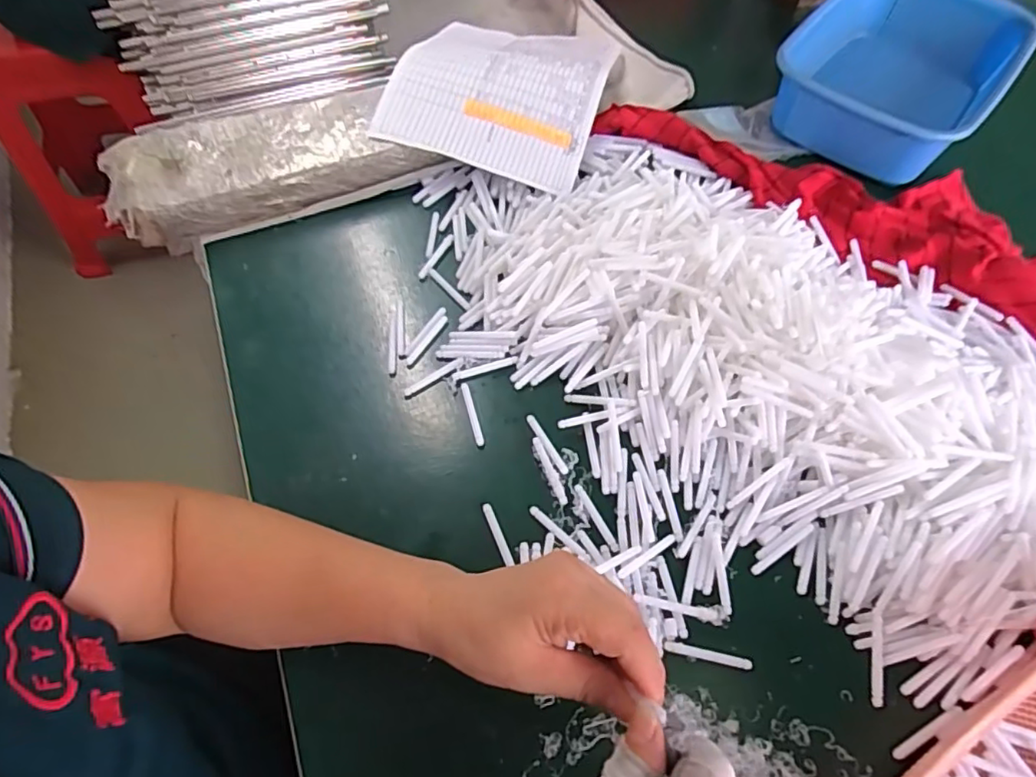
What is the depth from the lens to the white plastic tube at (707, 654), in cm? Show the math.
Opposite edges: (663, 645), (752, 667)
Physical size across the line of sight ≈ 6.3 cm
Apparent size = √((752 − 663)² + (667 − 645)²) = 92 px
Focal length ≈ 590 px
Depth = focal length × physical size / apparent size = 590 × 6.3 / 92 = 40.4 cm
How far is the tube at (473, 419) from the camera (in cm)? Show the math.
Opposite edges: (463, 383), (482, 448)
Physical size across the line of sight ≈ 5.6 cm
Apparent size = √((482 − 463)² + (448 − 383)²) = 68 px
Depth = focal length × physical size / apparent size = 590 × 5.6 / 68 = 48.6 cm
